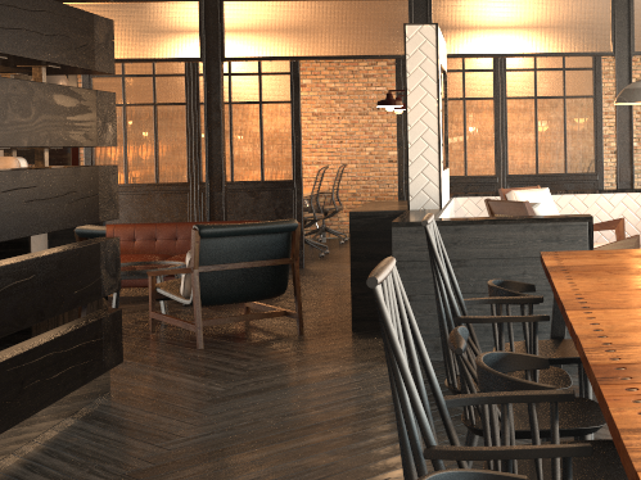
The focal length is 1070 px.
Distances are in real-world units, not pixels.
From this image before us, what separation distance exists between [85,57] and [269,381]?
76.6 inches

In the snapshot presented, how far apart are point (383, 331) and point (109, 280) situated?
419 cm

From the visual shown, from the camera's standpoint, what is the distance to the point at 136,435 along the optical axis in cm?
518

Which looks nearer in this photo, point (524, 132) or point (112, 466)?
point (112, 466)

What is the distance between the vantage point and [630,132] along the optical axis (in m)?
10.1

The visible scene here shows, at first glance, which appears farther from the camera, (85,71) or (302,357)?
(302,357)

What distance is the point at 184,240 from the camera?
1011 cm

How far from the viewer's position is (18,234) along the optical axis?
497cm

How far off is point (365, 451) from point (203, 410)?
1.22 metres

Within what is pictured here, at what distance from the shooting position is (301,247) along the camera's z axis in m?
11.7

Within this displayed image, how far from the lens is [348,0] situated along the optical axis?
10.4m

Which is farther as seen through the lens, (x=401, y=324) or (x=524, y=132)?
(x=524, y=132)

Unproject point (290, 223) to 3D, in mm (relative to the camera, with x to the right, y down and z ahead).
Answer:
(-172, -112, 7485)

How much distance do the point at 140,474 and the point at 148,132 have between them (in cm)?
770

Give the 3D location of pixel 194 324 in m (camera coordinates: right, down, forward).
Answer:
(-0.76, 0.53, 7.39)

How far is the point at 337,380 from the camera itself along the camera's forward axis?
6029 millimetres

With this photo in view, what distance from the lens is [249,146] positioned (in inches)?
463

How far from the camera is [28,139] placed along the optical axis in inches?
199

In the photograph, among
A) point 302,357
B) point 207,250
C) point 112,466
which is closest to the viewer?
point 112,466

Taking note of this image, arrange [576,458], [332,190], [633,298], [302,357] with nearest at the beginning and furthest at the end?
[576,458], [633,298], [302,357], [332,190]

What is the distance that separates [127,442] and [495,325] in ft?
6.07

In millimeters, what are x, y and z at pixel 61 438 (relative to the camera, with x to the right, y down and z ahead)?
(-1091, 868, 5252)

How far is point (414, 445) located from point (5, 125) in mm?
3286
